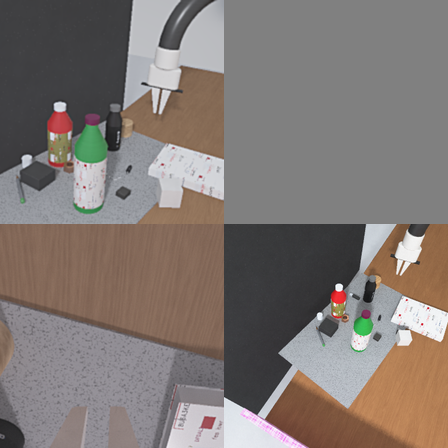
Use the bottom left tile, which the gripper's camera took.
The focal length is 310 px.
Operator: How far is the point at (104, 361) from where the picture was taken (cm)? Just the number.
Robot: 23.6
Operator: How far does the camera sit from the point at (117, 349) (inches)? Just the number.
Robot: 9.1
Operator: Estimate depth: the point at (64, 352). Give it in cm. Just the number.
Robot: 23.4
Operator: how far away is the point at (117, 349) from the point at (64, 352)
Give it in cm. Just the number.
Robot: 4.0
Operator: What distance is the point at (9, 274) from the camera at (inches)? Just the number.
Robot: 8.2
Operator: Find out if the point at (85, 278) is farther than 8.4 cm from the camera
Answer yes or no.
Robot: yes
